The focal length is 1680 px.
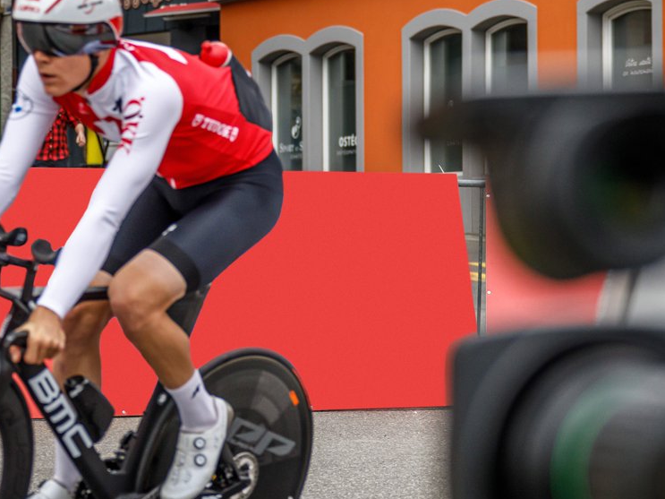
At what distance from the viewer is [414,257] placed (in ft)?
33.0

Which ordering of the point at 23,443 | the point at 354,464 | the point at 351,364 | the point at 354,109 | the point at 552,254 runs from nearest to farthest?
the point at 552,254, the point at 23,443, the point at 354,464, the point at 351,364, the point at 354,109

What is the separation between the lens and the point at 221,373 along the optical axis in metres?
4.95

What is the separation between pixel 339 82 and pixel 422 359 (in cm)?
1861

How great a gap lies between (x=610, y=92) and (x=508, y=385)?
310 millimetres

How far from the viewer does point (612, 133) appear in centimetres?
159

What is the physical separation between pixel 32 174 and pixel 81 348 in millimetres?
4756

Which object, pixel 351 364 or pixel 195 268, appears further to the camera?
pixel 351 364

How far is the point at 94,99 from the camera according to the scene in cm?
456

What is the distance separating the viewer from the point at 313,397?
9558 mm

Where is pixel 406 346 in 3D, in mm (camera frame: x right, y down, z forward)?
(437, 569, 9886)

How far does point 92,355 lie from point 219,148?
0.71 m

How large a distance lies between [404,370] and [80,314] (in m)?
5.33

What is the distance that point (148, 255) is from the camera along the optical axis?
463 centimetres

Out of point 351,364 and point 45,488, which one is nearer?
point 45,488

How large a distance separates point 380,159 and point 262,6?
4.73 metres

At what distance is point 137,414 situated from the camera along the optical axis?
9286 mm

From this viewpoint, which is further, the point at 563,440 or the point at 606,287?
the point at 606,287

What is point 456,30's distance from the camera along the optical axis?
83.0ft

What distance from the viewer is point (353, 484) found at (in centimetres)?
710

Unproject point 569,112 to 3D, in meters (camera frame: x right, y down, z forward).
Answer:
(0.23, -0.13, 1.61)

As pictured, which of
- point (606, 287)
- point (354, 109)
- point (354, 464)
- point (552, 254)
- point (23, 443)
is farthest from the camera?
point (354, 109)

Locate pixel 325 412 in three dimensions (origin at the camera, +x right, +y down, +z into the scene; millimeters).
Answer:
(-41, 933, 9634)
